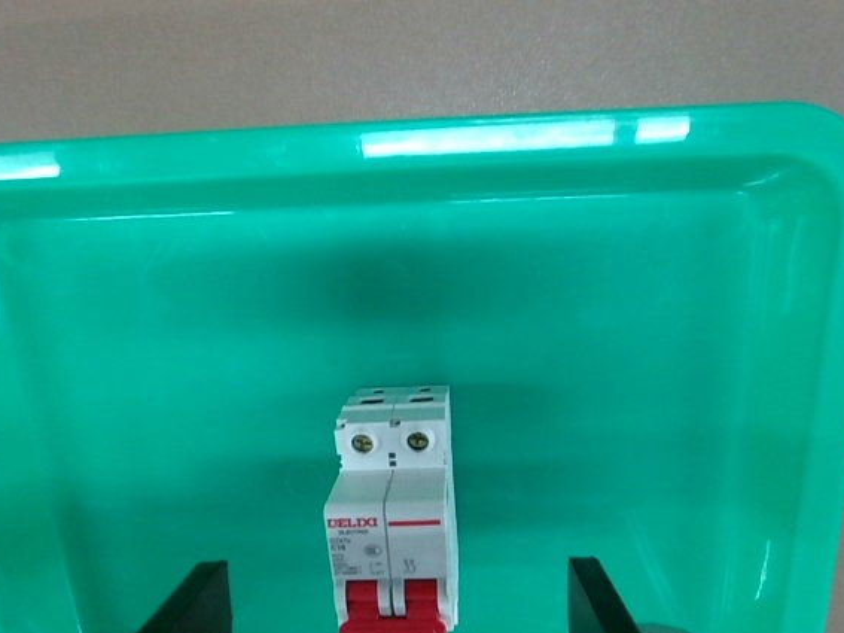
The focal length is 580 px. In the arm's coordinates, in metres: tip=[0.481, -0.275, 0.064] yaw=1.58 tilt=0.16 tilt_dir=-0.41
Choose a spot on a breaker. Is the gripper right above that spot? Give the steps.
Breaker: pixel (389, 510)
Where the gripper would land: (400, 558)
Offset right in the picture ~ -0.003 m
Offset up in the picture ~ 0.014 m
Picture right, in the arm's axes = (cos(yaw), sin(yaw)) = (cos(1.58), sin(1.58)) = (-0.009, 1.000)
Picture up, in the arm's axes = (-sin(yaw), cos(yaw)) = (-1.000, -0.009)
Move = offset right * picture right + offset up * picture up = -0.003 * (-0.009, 1.000) + 0.014 * (-1.000, -0.009) = (-0.014, -0.003) m
Goal = tip + move = (0.481, -0.275) + (-0.014, -0.003) = (0.467, -0.278) m
Distance to move = sqrt((-0.014)**2 + (-0.003)**2) = 0.014 m
Lined up (within 0.02 m)? 0.014 < 0.02, so yes
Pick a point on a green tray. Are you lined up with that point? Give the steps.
Green tray: pixel (636, 291)
Where the gripper would land: (400, 558)
Offset right in the picture ~ 0.080 m
Offset up in the picture ~ 0.069 m
Picture right, in the arm's axes = (cos(yaw), sin(yaw)) = (cos(1.58), sin(1.58)) = (-0.009, 1.000)
Picture up, in the arm's axes = (-sin(yaw), cos(yaw)) = (-1.000, -0.009)
Move = offset right * picture right + offset up * picture up = 0.080 * (-0.009, 1.000) + 0.069 * (-1.000, -0.009) = (-0.070, 0.079) m
Goal = tip + move = (0.481, -0.275) + (-0.070, 0.079) = (0.411, -0.196) m
Distance to move = sqrt((-0.070)**2 + 0.079**2) = 0.106 m
Lined up (within 0.02 m)? 0.106 >= 0.02, so no
